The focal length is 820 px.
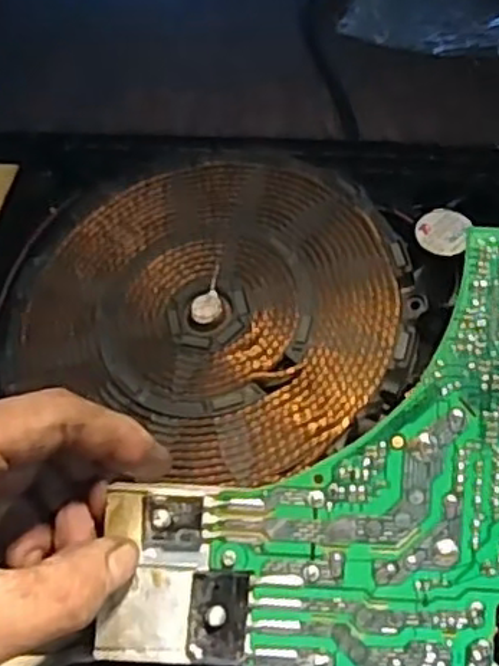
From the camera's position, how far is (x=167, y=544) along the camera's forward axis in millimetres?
301

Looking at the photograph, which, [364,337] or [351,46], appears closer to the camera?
[364,337]

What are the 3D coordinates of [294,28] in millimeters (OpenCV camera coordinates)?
(31, -208, 556)

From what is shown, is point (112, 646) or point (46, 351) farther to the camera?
point (46, 351)

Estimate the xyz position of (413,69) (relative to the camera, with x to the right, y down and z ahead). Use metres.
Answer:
(0.105, -0.170, 0.516)

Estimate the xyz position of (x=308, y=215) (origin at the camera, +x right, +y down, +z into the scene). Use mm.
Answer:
(28, -56, 388)

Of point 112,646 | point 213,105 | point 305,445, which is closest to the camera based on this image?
point 112,646

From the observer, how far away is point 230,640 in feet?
0.975

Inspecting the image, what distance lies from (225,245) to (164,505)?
13.8cm

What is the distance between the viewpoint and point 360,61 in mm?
521

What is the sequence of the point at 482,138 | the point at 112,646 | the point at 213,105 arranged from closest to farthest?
1. the point at 112,646
2. the point at 482,138
3. the point at 213,105

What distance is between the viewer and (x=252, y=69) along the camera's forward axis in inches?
21.17

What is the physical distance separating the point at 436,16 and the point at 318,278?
0.266m

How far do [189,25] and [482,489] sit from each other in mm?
416

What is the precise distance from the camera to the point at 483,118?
48.2cm

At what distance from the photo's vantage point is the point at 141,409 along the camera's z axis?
14.16 inches

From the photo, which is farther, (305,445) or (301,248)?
(301,248)

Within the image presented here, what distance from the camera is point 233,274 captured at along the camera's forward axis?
15.02 inches

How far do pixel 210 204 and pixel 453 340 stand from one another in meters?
0.159

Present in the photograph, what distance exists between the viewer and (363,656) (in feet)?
0.959

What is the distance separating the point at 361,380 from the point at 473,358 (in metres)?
0.066

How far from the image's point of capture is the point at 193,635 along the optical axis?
0.300 metres

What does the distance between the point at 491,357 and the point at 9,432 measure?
0.542 feet
